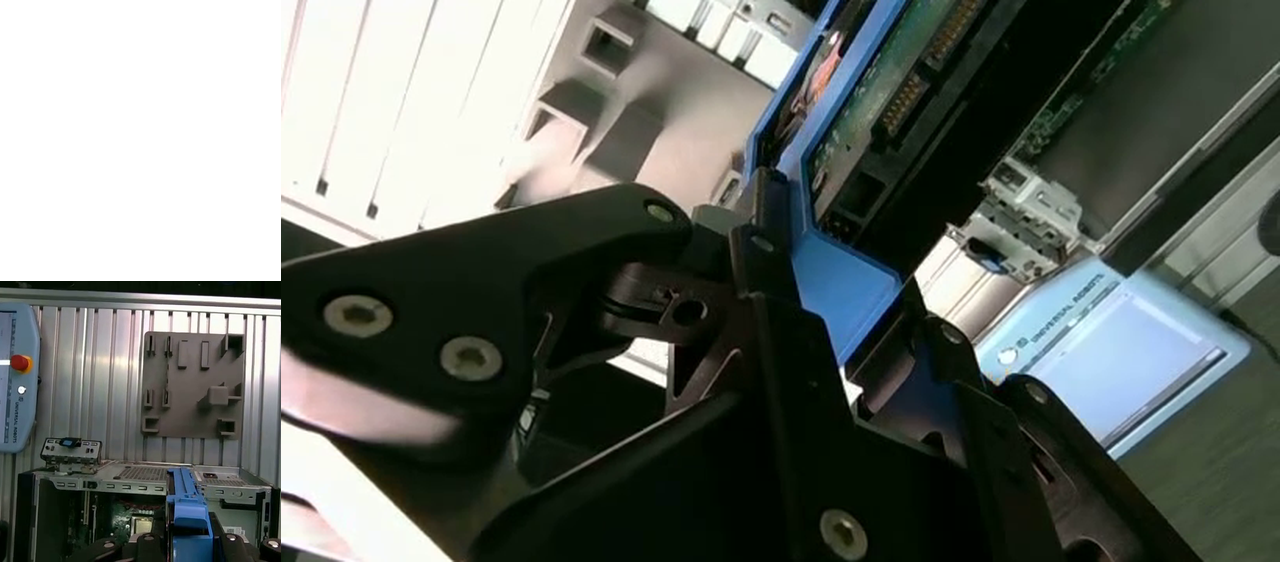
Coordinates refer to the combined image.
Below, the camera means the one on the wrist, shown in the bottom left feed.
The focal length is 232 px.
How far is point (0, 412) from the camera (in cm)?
45.0
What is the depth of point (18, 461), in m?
0.49
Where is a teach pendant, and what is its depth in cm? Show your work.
Location: (7, 374)
Opposite edges: (11, 303), (11, 452)
Apparent span = 452 - 303 = 149 px
True span ~ 29.2 cm
Distance = focal length * true span / apparent span = 232 * 29.2 / 149 = 45.5 cm
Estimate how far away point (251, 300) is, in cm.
48.6
